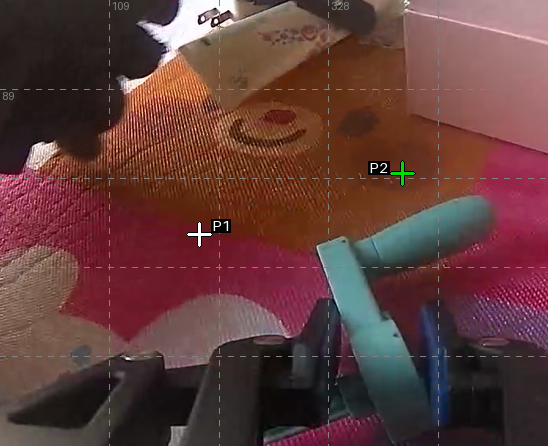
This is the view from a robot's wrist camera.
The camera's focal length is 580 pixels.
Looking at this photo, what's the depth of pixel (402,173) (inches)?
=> Pixel (402,173) sits about 9.1 in away.
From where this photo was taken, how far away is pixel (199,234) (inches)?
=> That's 8.8 in.
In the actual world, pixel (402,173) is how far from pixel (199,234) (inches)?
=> It comes to 3.3 in.
